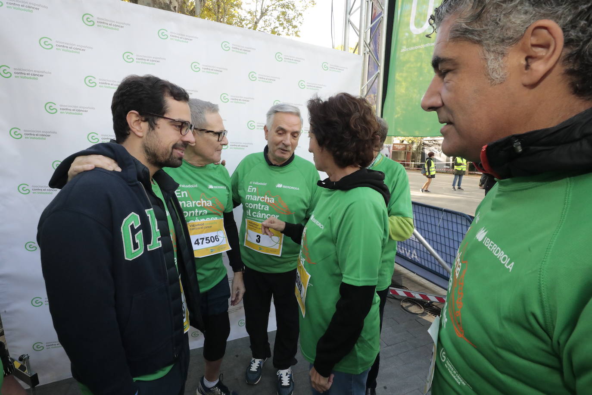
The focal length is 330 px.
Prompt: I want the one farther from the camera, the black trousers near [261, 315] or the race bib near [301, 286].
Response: the black trousers

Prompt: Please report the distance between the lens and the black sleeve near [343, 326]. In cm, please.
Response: 102.7 centimeters

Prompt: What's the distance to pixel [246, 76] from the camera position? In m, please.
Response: 2.069 meters

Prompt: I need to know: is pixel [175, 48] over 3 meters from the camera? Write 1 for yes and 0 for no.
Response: 0

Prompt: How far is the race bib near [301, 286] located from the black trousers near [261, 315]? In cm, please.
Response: 70.9 centimeters

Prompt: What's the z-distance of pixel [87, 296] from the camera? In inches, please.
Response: 34.2 inches

